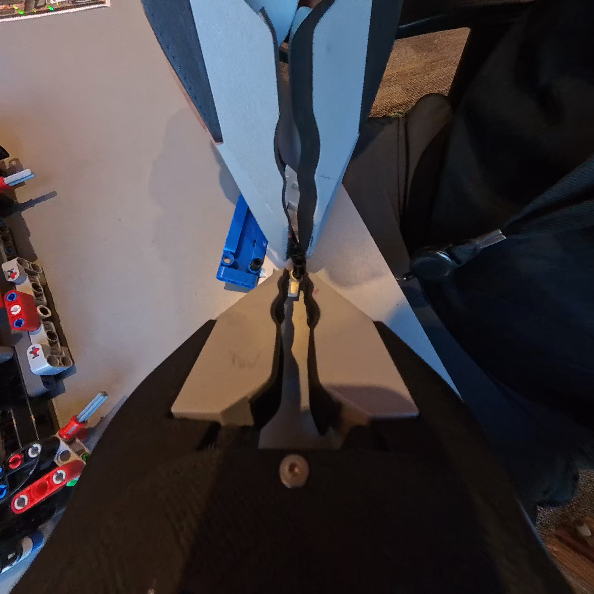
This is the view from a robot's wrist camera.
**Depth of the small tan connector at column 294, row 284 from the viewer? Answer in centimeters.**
14.7

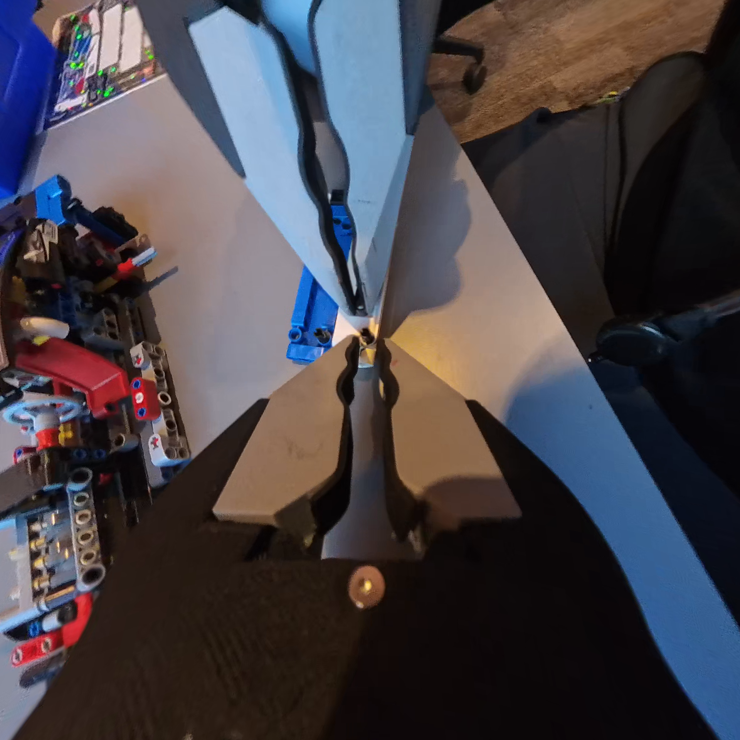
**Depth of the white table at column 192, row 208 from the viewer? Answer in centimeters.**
21.3

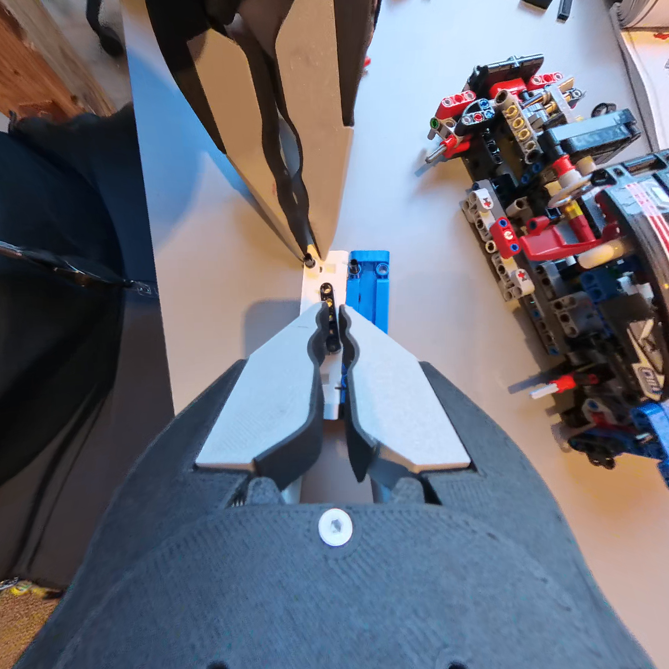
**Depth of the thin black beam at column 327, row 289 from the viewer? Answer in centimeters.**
16.3

